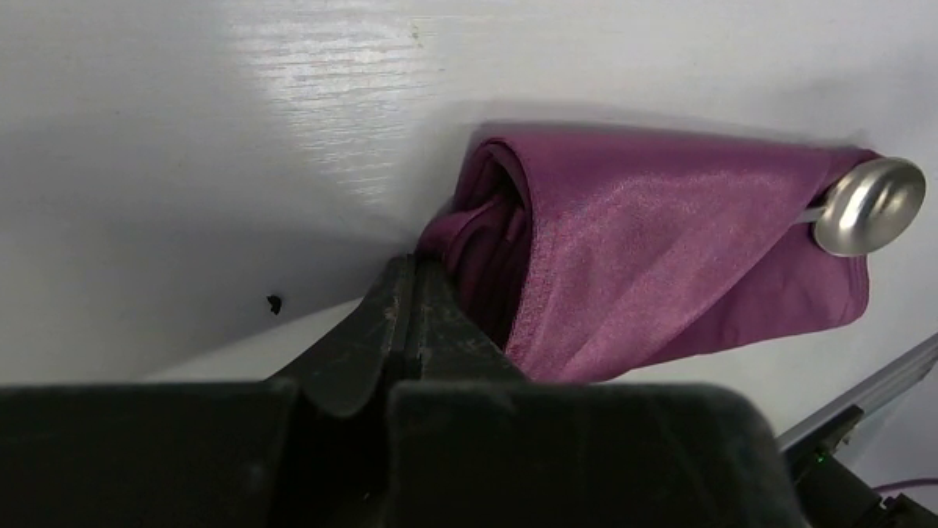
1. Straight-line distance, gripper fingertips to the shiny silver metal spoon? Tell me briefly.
The shiny silver metal spoon lies roughly 200 mm from the fingertips.
